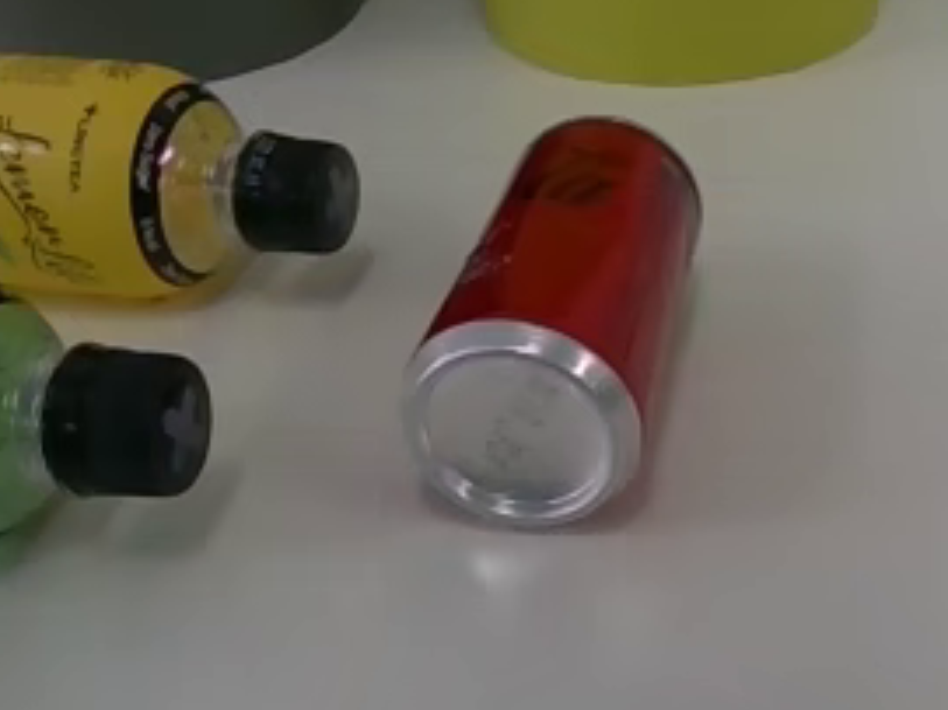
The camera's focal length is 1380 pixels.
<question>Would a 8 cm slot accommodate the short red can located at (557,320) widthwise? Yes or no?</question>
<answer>yes</answer>
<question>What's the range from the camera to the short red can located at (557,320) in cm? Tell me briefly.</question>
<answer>Roughly 27.6 cm.</answer>
